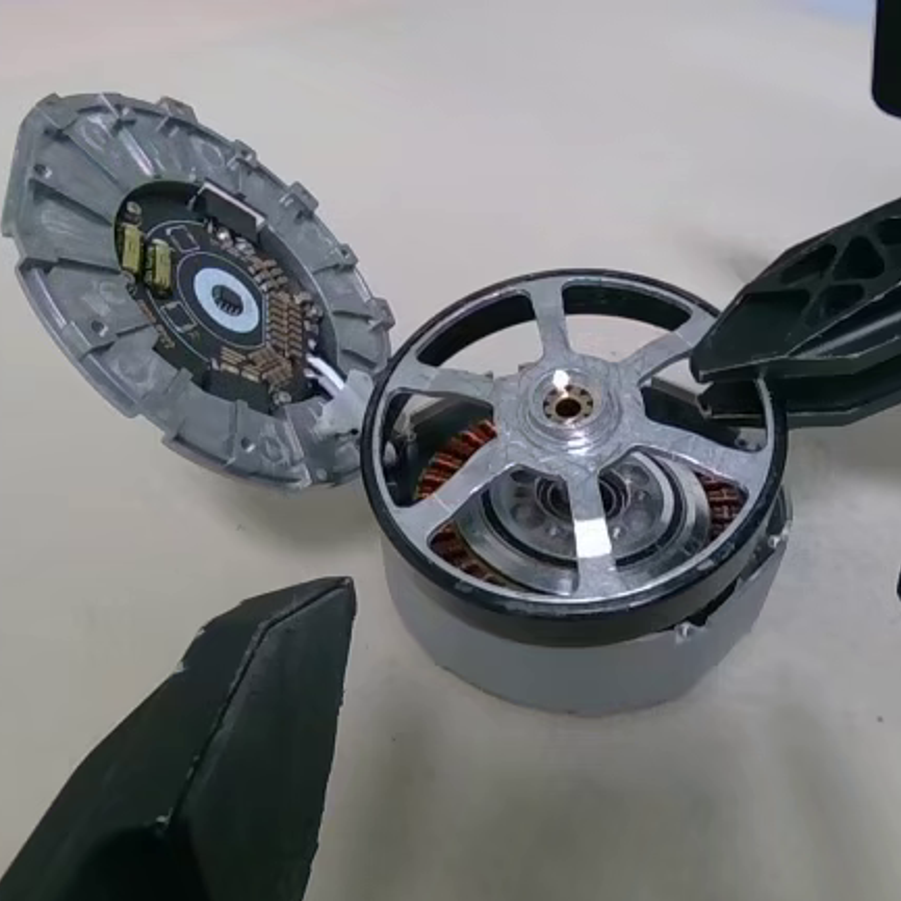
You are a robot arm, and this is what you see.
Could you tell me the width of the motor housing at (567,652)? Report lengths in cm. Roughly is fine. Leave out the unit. 7
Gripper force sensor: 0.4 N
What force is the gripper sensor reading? The gripper force sensor reads 0.4 N.
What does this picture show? It shows an opened electric motor on a pale surface, with dark gripper fingers reaching in around it.
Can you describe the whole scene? A round motor sits open on a pale surface, with a spoked metal wheel with a black rim resting on top and copper windings visible below. A grey metal cover with a circuit board in its middle leans beside it on the left. Two dark gripper fingers come in from the lower left and the right, and the right one is at the wheel's rim.
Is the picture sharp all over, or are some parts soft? The image is a little soft and grainy overall, but the main parts are clear enough to make out.
